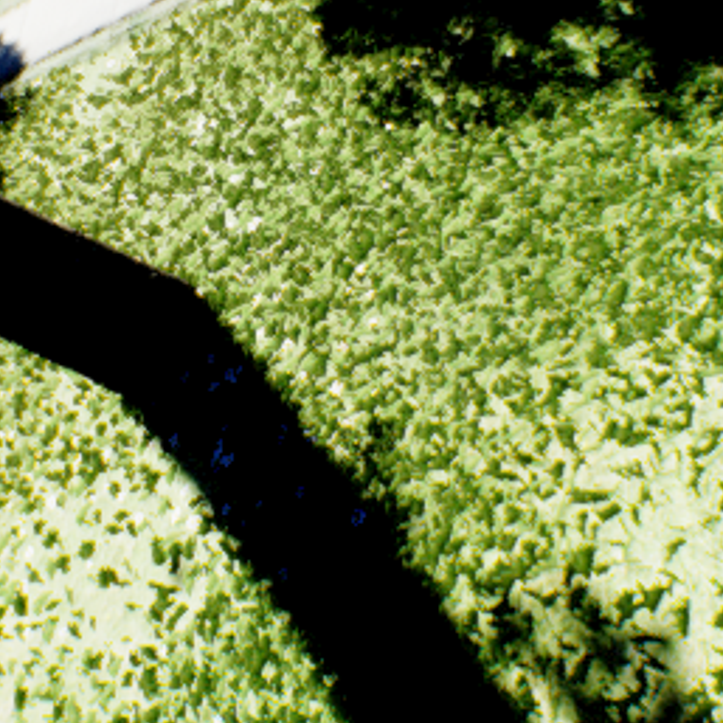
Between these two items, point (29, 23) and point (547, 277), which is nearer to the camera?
point (547, 277)

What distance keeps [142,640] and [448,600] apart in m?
1.83

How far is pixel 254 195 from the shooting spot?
19.8ft

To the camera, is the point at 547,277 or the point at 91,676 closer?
the point at 547,277

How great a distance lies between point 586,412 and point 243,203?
291 cm

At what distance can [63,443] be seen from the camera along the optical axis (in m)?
6.19

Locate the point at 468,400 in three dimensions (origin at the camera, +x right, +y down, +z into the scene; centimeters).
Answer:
(47, 14, 444)

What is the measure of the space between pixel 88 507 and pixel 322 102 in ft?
9.97

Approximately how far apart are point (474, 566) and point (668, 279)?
149 cm

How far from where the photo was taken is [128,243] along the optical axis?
6.72 metres

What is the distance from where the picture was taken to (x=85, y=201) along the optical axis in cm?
736

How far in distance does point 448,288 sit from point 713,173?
1.37m

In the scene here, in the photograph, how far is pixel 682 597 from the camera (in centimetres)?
365

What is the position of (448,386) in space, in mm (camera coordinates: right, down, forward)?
(394, 82, 4554)

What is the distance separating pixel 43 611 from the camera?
557cm

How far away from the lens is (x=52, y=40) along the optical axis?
908 cm

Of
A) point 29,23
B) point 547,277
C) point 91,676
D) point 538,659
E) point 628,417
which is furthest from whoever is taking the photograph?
point 29,23

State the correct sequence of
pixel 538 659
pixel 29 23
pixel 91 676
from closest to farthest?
pixel 538 659, pixel 91 676, pixel 29 23

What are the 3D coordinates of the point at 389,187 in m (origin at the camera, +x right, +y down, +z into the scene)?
(0.16, -1.08, 5.41)

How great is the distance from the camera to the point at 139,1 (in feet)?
27.2

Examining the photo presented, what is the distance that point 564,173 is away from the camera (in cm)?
467

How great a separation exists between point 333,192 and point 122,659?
9.46ft
